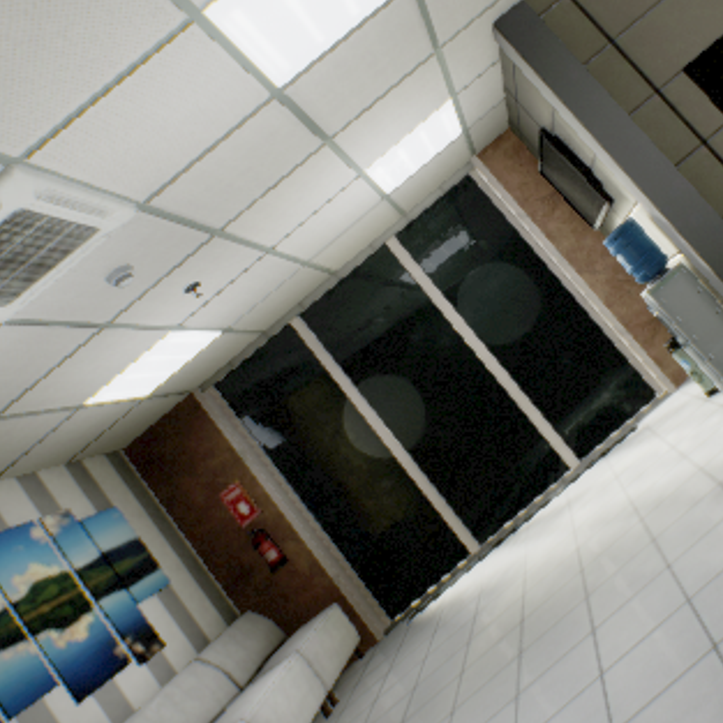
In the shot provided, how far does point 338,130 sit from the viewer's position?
507 centimetres

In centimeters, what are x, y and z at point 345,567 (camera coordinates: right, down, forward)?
(-9, 213, 844)

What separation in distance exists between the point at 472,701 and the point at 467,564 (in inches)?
143

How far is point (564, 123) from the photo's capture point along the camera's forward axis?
5.47 m

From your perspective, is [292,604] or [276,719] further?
[292,604]

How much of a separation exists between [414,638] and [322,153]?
4328mm

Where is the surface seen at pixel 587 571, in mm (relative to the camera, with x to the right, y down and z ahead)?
(1439, 1292, 4669)

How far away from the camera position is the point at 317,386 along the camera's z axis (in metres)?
8.49

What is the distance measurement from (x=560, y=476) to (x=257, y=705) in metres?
3.58

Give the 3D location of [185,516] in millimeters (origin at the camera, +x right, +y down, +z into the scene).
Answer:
(-1784, 1577, 8682)

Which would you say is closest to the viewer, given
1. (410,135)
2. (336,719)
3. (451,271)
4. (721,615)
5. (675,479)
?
(721,615)

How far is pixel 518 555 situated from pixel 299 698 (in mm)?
2091

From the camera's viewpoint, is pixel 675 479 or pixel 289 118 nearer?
pixel 289 118

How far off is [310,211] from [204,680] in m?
4.08

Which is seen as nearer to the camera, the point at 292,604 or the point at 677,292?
the point at 677,292

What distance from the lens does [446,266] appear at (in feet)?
26.6

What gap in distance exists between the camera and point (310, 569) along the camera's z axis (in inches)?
329

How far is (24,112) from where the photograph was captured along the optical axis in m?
3.12

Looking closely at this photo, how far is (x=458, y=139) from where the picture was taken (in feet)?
22.8

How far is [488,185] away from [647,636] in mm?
5610

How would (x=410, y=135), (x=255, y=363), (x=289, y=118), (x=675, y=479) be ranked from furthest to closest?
(x=255, y=363) → (x=410, y=135) → (x=675, y=479) → (x=289, y=118)

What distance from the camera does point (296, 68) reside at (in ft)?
13.2

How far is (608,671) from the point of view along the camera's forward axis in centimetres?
330
